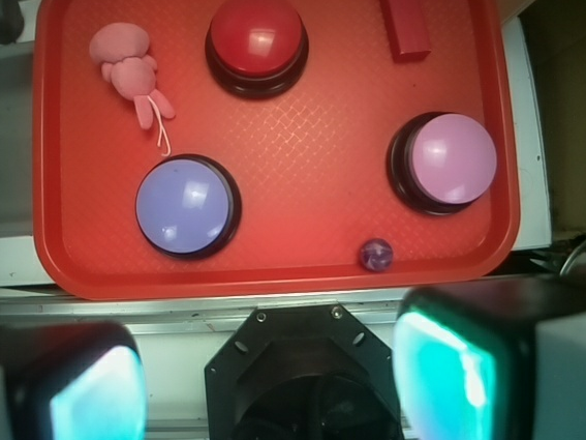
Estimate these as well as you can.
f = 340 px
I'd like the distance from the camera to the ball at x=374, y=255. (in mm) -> 275 millimetres
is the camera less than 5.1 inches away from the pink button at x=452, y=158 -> no
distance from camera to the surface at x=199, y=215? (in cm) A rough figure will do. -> 25 centimetres
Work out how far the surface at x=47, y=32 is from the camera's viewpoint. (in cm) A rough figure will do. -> 27 centimetres
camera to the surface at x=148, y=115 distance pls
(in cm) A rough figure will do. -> 27 centimetres
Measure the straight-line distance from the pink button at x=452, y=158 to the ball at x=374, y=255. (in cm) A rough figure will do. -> 10 centimetres
